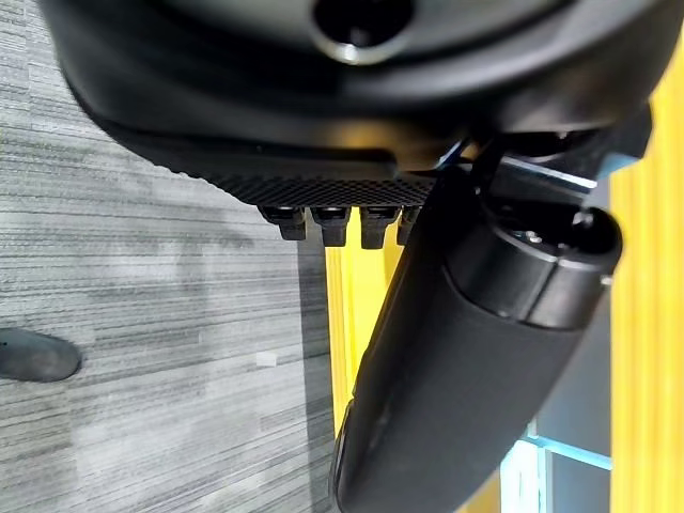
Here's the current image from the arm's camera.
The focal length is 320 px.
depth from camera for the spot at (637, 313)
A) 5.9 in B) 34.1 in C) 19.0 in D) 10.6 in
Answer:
D
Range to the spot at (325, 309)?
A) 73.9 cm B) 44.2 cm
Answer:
A
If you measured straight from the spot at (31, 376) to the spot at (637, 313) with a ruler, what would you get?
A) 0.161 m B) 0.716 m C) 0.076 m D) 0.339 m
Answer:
B
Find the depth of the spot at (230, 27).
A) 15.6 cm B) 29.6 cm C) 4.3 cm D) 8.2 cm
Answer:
C
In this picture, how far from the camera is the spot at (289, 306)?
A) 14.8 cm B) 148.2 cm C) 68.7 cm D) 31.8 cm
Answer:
C
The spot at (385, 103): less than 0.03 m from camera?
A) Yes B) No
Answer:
B
